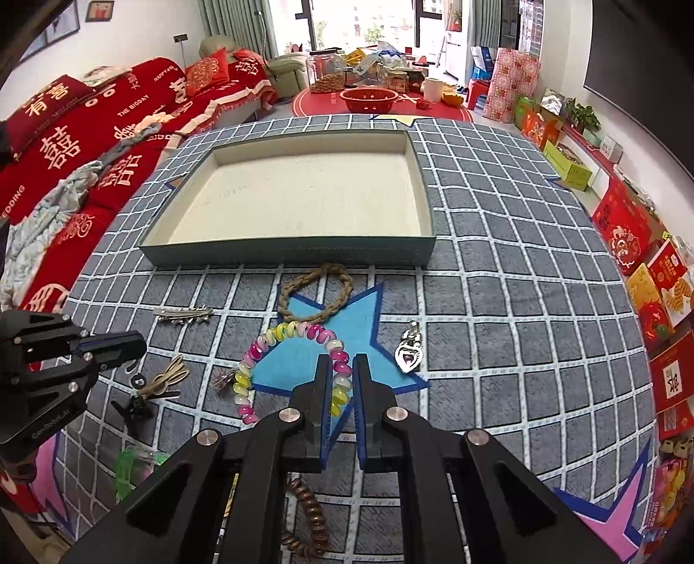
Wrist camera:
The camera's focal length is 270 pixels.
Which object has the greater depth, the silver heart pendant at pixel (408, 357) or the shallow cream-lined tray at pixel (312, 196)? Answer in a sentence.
Comparing the silver heart pendant at pixel (408, 357) with the shallow cream-lined tray at pixel (312, 196), the object at greater depth is the shallow cream-lined tray.

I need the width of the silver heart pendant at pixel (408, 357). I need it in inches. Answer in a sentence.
The width of the silver heart pendant at pixel (408, 357) is 0.7 in.

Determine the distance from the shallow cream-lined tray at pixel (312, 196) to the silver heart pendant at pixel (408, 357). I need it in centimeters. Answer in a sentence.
The actual distance between the shallow cream-lined tray at pixel (312, 196) and the silver heart pendant at pixel (408, 357) is close to 19.6 cm.

